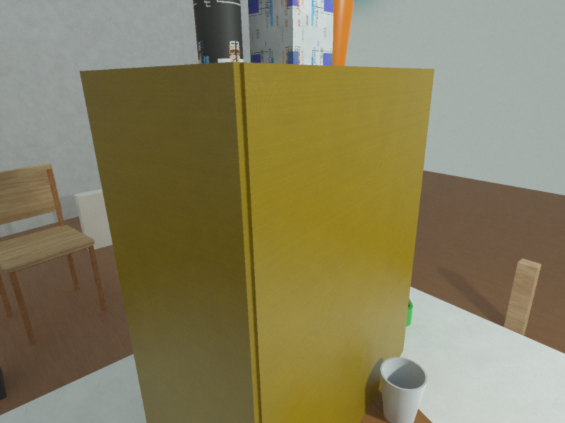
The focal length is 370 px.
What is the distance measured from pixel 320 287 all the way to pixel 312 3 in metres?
0.319

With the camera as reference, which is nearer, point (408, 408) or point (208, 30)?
point (208, 30)

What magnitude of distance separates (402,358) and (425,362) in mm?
156

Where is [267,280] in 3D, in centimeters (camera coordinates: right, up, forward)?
(-1.3, -6.2, 32.7)

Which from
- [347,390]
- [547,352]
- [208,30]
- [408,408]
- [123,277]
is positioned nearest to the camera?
[208,30]

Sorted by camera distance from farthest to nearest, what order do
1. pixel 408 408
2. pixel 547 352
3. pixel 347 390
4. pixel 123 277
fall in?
pixel 547 352 > pixel 408 408 > pixel 347 390 > pixel 123 277

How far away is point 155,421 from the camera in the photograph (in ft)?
1.661

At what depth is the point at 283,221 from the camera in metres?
0.331

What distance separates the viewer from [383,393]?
62.7cm

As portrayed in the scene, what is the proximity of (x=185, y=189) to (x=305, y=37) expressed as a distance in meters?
0.229

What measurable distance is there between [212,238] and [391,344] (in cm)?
52.8

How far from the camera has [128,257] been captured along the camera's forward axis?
0.419m

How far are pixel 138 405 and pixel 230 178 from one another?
59.4 cm

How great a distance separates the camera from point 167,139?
31.7 centimetres

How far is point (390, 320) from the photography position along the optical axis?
0.671 meters

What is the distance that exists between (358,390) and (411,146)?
0.400 m

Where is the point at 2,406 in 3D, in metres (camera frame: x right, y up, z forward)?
(-1.195, -0.833, 1.578)

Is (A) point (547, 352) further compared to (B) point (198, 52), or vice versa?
(A) point (547, 352)

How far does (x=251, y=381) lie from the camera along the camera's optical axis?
34.5cm

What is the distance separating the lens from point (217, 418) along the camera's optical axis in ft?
1.323

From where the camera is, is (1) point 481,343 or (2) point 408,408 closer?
(2) point 408,408

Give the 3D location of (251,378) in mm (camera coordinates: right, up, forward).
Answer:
(-29, -155, 344)

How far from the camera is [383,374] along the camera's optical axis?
2.103 ft
